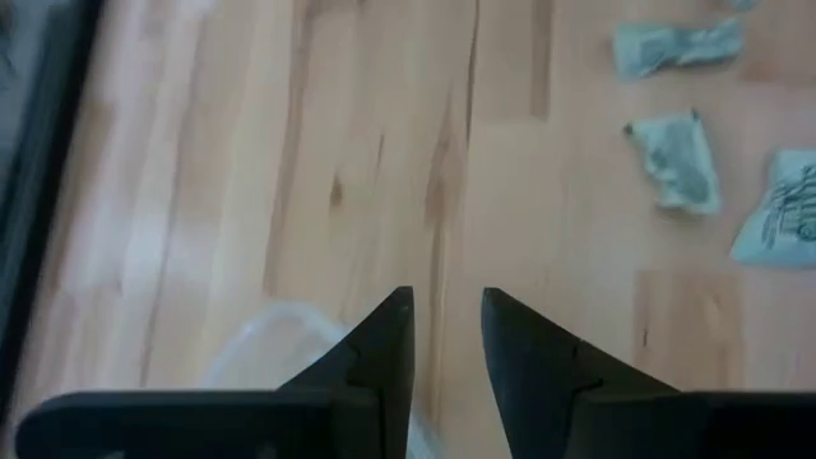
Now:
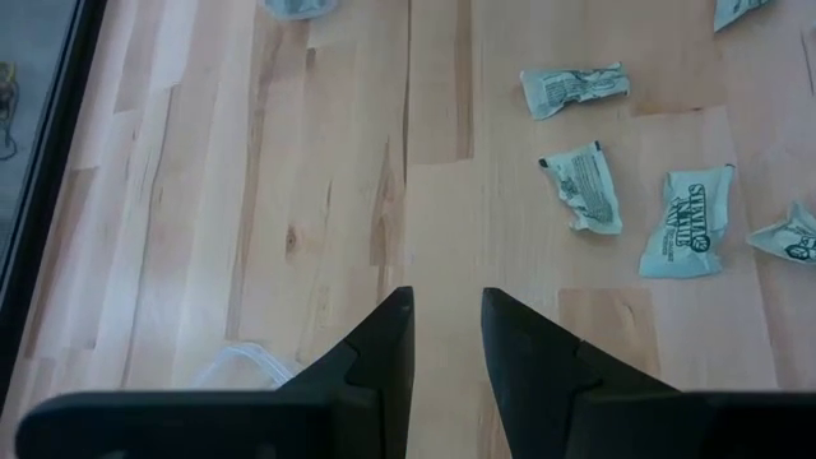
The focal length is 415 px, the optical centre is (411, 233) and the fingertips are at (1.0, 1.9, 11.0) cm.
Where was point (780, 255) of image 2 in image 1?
out of view
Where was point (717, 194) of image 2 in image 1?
out of view
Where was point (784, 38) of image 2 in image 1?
out of view
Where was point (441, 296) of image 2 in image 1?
[502, 266]
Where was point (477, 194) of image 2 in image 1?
[550, 158]
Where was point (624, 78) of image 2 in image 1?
[735, 40]
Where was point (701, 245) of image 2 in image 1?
[811, 234]
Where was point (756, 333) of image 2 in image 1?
out of view
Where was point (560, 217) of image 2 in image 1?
[645, 191]
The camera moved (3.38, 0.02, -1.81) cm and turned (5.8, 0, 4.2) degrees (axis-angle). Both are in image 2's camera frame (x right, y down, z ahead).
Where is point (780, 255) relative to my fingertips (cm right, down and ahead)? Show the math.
In image 1: out of view, so can't triangulate
Depth ≈ 17.9 cm
Right of the camera ≈ 16.2 cm
Down from the camera ≈ 1.0 cm
Offset = (right, down, depth) − fingertips = (16.2, 1.0, 17.9) − (1.0, 1.9, 11.0) = (15.2, -0.9, 6.9) cm
Is that point where the fingertips would close? no
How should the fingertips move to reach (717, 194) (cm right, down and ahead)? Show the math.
In image 1: out of view, so can't triangulate
Depth ≈ 18.8 cm
Right of the camera = (x − centre x) × depth / focal length = (717 − 411) × 18.8 / 415 = 13.9 cm
Down from the camera = (y − centre y) × depth / focal length = (194 − 233) × 18.8 / 415 = -1.8 cm
Offset = (right, down, depth) − fingertips = (13.9, -1.8, 18.8) − (1.0, 1.9, 11.0) = (12.9, -3.7, 7.8) cm
Is that point where the fingertips would close? no
